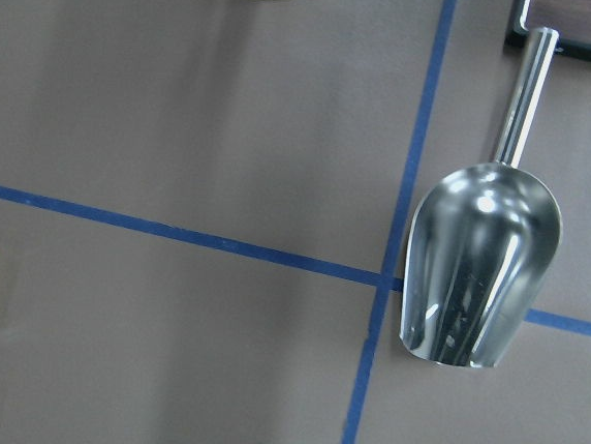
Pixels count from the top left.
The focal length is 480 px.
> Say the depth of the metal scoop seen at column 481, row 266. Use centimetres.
33.1 centimetres
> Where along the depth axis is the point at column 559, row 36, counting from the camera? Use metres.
0.370 metres
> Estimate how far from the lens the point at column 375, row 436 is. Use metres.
0.353 metres
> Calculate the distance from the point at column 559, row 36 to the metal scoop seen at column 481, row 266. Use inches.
7.6 inches
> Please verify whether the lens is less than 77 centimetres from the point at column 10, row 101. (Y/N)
Y
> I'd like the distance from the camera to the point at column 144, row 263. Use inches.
14.7 inches
